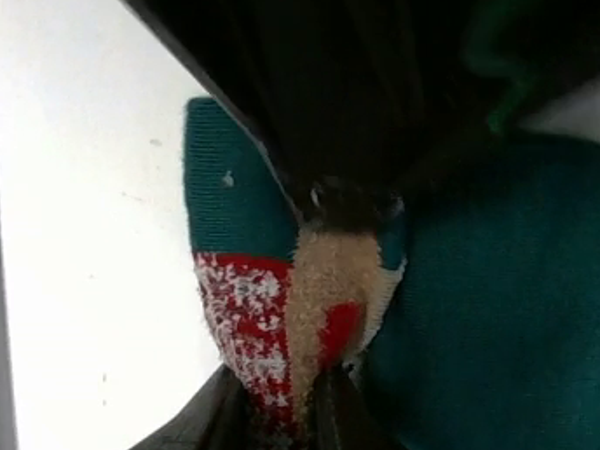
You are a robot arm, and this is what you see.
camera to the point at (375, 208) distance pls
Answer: about 122 millimeters
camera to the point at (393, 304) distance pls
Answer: about 136 millimeters
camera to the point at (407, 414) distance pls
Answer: about 140 millimeters
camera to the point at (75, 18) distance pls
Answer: about 166 millimeters
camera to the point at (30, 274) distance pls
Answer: about 188 millimeters
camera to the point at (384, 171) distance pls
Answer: about 113 millimeters
